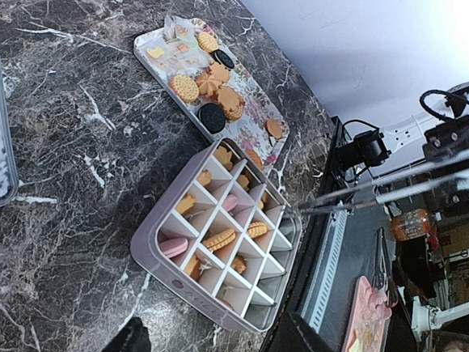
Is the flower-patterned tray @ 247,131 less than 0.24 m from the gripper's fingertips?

No.

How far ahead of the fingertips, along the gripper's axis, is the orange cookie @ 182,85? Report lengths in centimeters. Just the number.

34.6

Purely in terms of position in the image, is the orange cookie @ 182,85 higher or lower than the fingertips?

Higher.

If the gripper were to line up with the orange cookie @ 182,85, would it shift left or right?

left

